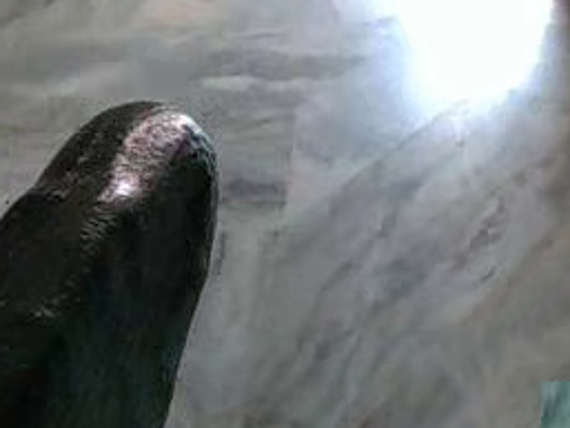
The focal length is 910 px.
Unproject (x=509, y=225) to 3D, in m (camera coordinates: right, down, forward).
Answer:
(0.329, 0.017, 1.320)

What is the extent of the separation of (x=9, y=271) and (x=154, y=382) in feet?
0.074

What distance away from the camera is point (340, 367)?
1.170m

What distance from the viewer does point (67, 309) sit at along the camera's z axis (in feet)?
0.235

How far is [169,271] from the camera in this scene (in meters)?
0.092

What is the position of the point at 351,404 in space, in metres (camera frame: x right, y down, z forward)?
(0.082, 0.225, 1.123)

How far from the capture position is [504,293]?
3.995ft

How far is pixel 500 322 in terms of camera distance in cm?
118.2

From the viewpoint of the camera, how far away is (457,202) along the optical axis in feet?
4.494

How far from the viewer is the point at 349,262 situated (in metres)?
1.306

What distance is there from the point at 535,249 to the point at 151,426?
1.233m

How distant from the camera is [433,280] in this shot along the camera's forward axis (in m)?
1.255

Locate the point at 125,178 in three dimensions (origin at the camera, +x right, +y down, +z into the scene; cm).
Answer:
(-1.4, -0.3, 8.5)

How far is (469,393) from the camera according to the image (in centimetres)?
110.6

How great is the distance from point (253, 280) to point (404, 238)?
22.2 centimetres
